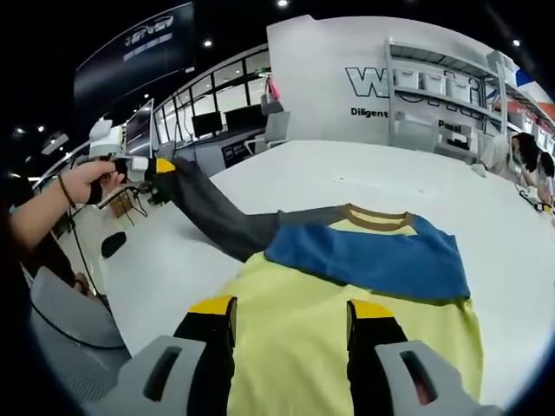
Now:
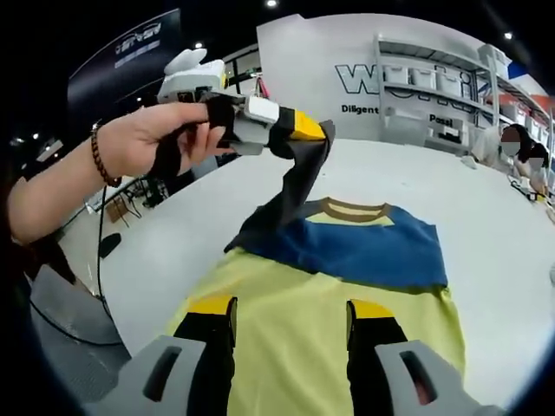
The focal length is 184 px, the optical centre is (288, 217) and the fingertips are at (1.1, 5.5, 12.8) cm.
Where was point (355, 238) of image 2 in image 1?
[380, 247]
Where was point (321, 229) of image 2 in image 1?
[345, 237]
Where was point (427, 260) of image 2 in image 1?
[449, 271]
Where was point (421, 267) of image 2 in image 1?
[445, 278]
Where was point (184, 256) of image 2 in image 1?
[195, 261]
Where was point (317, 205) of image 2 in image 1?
[339, 212]
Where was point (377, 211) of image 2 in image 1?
[399, 220]
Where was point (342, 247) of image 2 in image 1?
[368, 257]
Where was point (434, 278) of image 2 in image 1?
[457, 290]
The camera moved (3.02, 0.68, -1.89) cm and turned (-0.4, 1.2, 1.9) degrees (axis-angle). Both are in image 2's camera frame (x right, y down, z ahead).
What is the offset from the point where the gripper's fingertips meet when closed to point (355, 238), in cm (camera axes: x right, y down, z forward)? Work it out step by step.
Same point in image 1: (380, 247)
Lens distortion: too large to triangulate
Depth by eye ≈ 26.6 cm
Right of the camera ≈ 10.3 cm
Down from the camera ≈ 3.2 cm
From the fingertips = (right, down, depth) - fingertips = (10.3, 3.2, 26.6) - (1.1, 5.5, 12.8) = (9.2, -2.3, 13.8) cm
Between the fingers? no
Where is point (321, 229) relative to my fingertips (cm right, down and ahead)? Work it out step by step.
Same point in image 1: (345, 237)
Lens distortion: too large to triangulate
Depth by eye ≈ 29.5 cm
Right of the camera = (x - centre x) * depth / focal length = (321 - 288) * 29.5 / 184 = 5.3 cm
Down from the camera = (y - centre y) * depth / focal length = (229 - 217) * 29.5 / 184 = 1.9 cm
From the fingertips = (right, down, depth) - fingertips = (5.3, 1.9, 29.5) - (1.1, 5.5, 12.8) = (4.2, -3.6, 16.7) cm
Between the fingers? no
